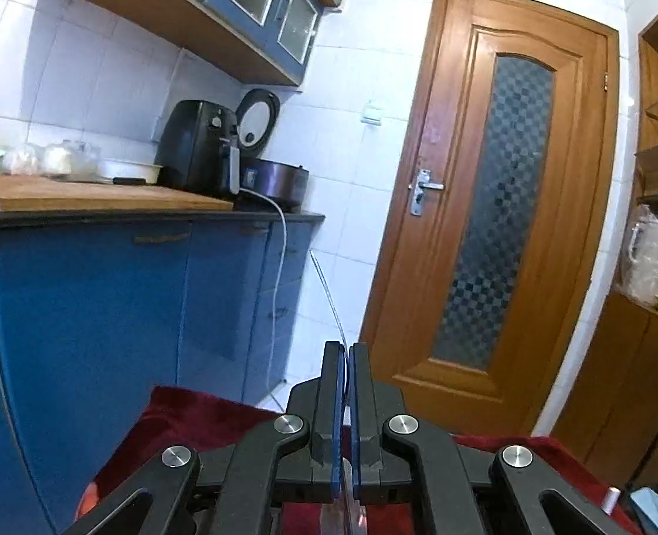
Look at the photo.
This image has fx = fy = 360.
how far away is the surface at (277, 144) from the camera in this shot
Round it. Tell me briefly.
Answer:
The distance between the lens and the surface at (277, 144) is 1.5 metres.
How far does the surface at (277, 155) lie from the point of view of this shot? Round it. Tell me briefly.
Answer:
The surface at (277, 155) sits 1.5 metres from the camera.
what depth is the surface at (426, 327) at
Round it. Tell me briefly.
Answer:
From the viewpoint of this photo, the surface at (426, 327) is 1.4 metres away.
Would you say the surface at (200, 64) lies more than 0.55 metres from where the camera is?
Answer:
Yes.
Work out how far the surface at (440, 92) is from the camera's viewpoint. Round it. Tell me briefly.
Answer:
The camera is separated from the surface at (440, 92) by 1.2 metres.
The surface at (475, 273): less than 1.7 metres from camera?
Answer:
Yes.
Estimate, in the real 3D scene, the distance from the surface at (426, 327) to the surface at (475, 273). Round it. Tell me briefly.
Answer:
Going straight from the surface at (426, 327) to the surface at (475, 273) covers 0.3 metres.
